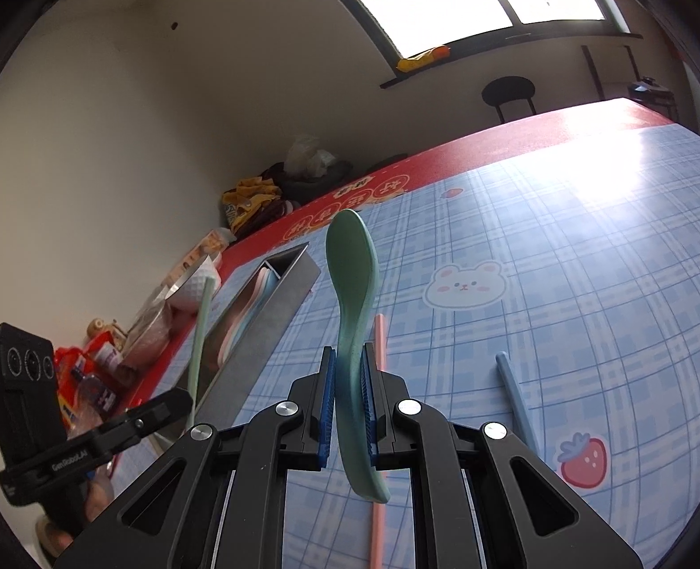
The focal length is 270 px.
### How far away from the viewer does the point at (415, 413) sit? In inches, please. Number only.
2.9

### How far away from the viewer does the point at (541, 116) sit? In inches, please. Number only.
14.3

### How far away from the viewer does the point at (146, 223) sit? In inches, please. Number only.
30.6

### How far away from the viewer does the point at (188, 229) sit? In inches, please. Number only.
36.9

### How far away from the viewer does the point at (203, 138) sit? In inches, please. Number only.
41.1

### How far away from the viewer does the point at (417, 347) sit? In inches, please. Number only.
7.0

